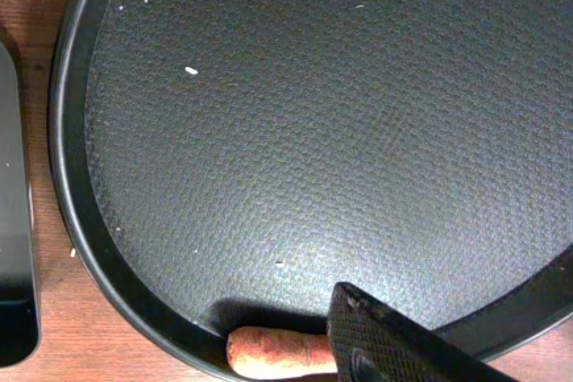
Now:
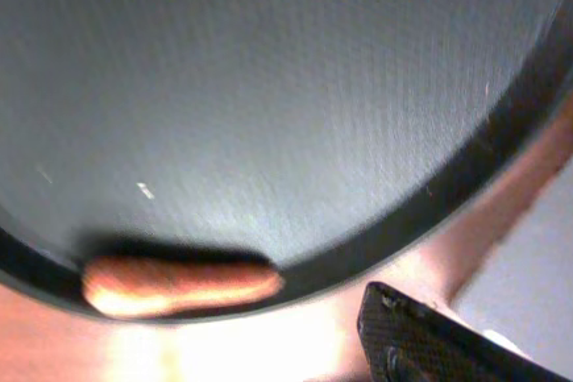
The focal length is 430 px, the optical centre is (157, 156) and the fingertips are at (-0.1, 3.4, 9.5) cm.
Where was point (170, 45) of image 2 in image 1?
[306, 140]
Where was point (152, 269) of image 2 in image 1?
[287, 338]
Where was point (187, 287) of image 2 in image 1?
[320, 357]
